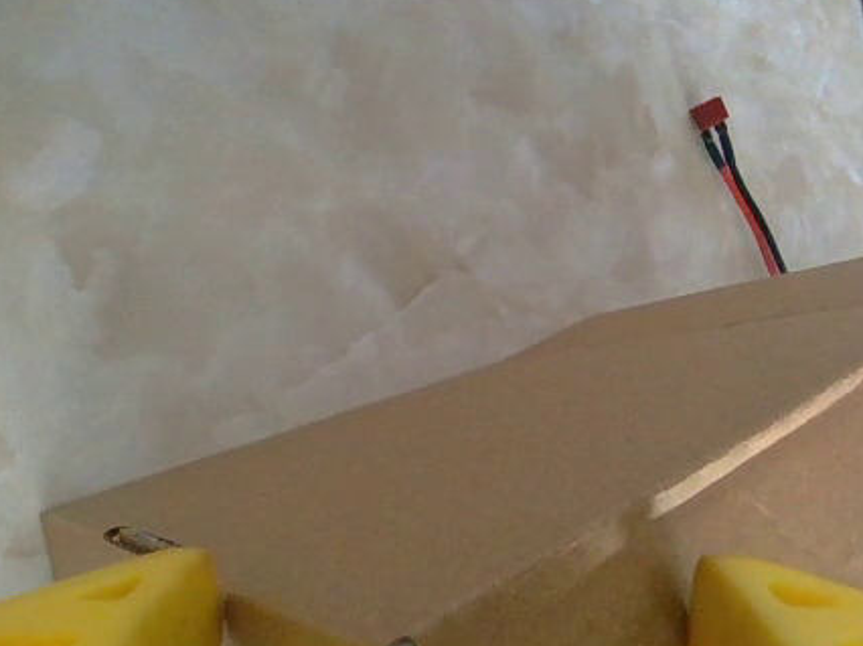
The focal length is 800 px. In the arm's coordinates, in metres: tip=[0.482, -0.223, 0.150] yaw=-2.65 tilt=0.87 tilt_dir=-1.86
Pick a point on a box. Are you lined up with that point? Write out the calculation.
Box: pixel (622, 478)
Spot straight below the gripper: (453, 593)
Offset right in the image: about 0.021 m
Offset up in the image: about 0.012 m
Image right, in the arm's axes = (cos(yaw), sin(yaw)) = (cos(-2.65), sin(-2.65)) = (-0.882, -0.472)
Image up, in the arm's axes = (-sin(yaw), cos(yaw)) = (0.472, -0.882)
Move = offset right * image right + offset up * image up = 0.021 * (-0.882, -0.472) + 0.012 * (0.472, -0.882) = (-0.013, -0.020) m
Goal = tip + move = (0.482, -0.223) + (-0.013, -0.020) = (0.469, -0.243) m
Distance to move = sqrt((-0.013)^2 + (-0.020)^2) = 0.024 m
Lined up (within 0.02 m)? 0.024 >= 0.02, so no
